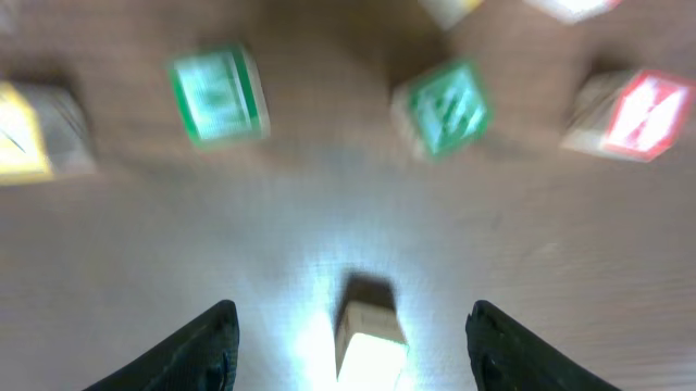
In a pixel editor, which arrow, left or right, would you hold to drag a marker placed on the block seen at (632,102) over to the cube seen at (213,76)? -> Left.
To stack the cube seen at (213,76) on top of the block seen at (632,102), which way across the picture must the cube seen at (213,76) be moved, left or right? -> Right.
